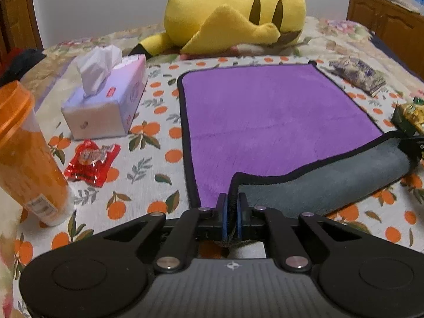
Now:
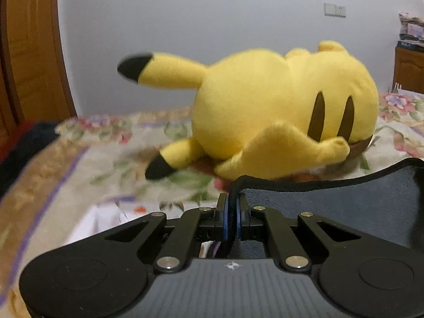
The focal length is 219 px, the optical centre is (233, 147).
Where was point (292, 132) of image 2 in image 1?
[233, 11]
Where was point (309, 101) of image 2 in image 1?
[249, 1]
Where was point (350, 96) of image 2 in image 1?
[280, 0]
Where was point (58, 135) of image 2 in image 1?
[45, 55]
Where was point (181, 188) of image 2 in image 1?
[156, 62]
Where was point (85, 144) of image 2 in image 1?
[71, 55]
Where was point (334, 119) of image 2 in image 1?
[267, 13]
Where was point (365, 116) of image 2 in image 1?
[292, 14]
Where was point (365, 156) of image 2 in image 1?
[298, 48]
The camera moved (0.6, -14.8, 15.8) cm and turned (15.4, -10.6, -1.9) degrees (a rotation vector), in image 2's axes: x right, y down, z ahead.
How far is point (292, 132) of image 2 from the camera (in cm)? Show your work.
In image 1: (233, 11)
Lens distortion: too large to triangulate
Estimated depth ~ 28.3 cm
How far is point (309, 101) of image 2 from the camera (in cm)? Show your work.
In image 1: (249, 1)
Lens distortion: too large to triangulate
Estimated depth ~ 36.4 cm
